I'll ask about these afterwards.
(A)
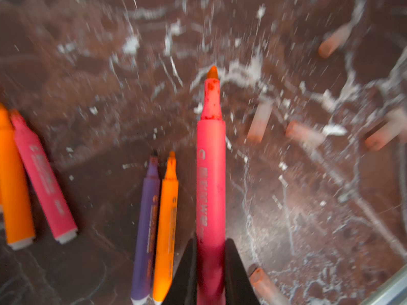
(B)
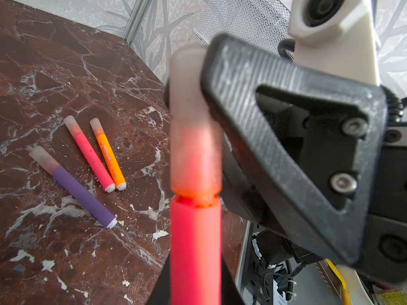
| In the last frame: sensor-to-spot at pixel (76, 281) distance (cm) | 16.9 |
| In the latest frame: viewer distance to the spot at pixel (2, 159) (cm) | 18.5 |
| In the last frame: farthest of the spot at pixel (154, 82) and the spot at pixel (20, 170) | spot at pixel (154, 82) |
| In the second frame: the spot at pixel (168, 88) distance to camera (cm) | 5.1 |
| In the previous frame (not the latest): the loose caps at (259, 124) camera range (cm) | 17.6 |
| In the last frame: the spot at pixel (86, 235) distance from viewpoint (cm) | 19.7 |
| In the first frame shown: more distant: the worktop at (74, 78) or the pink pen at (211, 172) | worktop |
